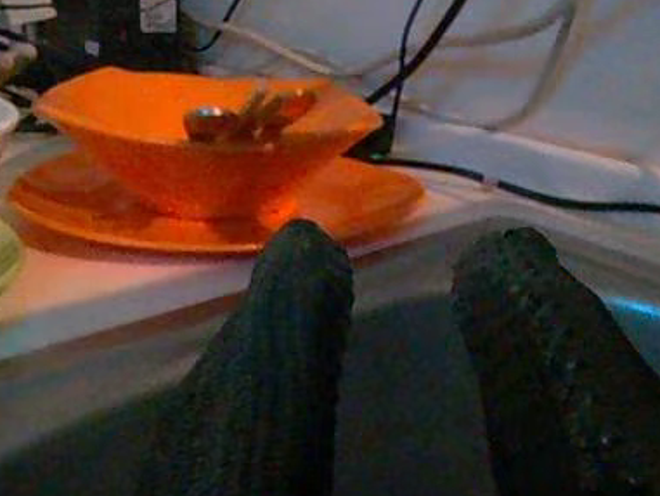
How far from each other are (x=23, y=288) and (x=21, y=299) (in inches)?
0.42

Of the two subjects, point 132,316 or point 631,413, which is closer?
point 631,413

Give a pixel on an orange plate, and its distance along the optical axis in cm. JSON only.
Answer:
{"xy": [181, 234], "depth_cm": 34.7}

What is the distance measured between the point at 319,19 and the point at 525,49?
198mm

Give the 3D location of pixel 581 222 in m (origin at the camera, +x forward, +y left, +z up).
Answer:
(0.409, -0.149, 0.015)

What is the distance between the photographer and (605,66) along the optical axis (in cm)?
40.4

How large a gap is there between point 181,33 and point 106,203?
0.358m

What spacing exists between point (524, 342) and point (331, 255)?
3.0 cm

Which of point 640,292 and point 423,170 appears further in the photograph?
point 423,170

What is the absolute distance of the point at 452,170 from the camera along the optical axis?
47.2cm

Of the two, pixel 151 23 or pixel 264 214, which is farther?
pixel 151 23

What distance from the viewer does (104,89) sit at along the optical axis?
16.67 inches

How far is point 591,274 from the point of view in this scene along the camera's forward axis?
0.342 m

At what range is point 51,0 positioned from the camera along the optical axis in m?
0.656

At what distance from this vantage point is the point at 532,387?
0.073 metres

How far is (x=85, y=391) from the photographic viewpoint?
23.1cm

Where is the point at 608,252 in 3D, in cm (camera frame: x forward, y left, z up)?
(36.6, -14.8, -0.2)

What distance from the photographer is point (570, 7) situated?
0.405 metres
